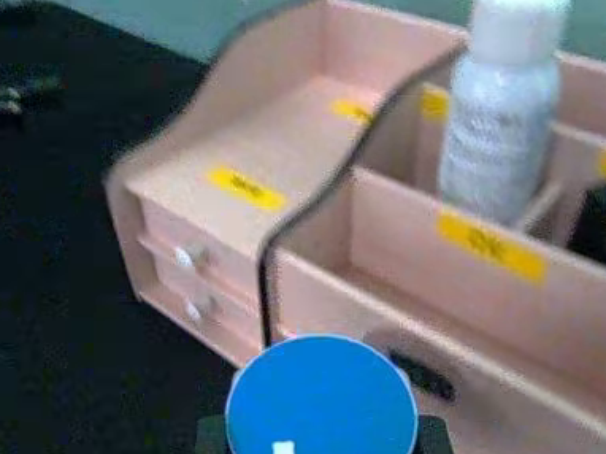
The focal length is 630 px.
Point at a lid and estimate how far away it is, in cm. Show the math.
Location: (521, 7)
Opposite edges: (471, 18), (567, 18)
Apparent size = 567 − 471 = 96 px
Physical size ≈ 3.5 cm
Distance = focal length × physical size / apparent size = 630 × 3.5 / 96 = 23.0 cm
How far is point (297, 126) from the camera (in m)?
0.38
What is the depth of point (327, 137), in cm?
37.1
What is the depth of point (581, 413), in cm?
21.0
